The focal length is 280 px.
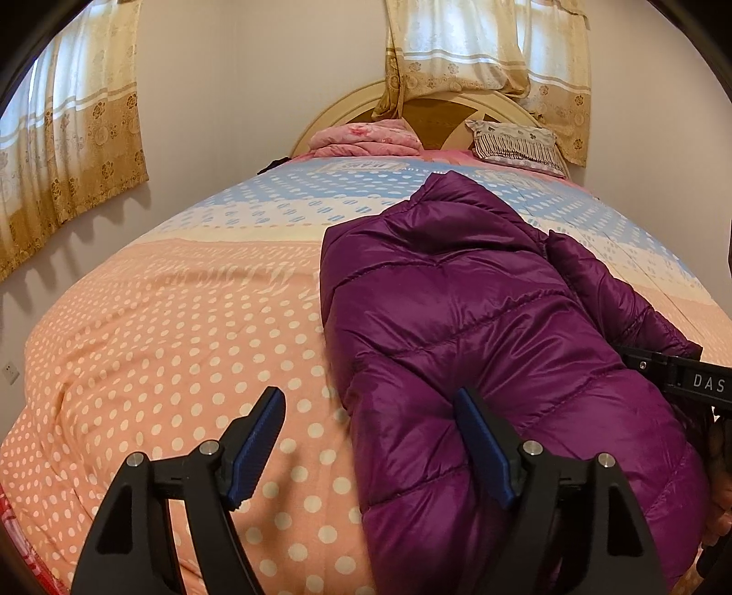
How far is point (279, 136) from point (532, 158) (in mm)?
1701

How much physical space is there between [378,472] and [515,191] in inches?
33.15

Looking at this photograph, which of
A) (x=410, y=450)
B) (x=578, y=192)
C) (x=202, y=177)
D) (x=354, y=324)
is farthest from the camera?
(x=202, y=177)

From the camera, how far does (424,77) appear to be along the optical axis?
48.20 inches

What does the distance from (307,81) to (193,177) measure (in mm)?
1014

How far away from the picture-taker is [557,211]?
56.7cm

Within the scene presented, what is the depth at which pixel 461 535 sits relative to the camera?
6.3 centimetres

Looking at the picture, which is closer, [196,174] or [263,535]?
[263,535]

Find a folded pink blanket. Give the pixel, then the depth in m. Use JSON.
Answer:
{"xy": [366, 137], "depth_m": 1.191}

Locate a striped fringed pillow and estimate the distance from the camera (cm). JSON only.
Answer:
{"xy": [515, 142], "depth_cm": 122.6}

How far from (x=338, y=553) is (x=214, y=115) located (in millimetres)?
2264

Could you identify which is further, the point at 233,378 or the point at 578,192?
the point at 578,192

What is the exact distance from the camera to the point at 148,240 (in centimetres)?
45.7

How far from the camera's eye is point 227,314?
246 millimetres

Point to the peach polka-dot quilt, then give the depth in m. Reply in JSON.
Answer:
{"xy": [160, 348], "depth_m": 0.206}

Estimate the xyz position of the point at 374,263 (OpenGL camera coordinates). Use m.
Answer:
(0.003, 0.029, -0.160)

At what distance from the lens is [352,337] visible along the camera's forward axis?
130 mm

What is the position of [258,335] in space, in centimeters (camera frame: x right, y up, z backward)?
(-9.2, -1.7, -22.3)

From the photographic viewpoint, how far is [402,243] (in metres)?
0.171

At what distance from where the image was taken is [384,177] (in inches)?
28.69
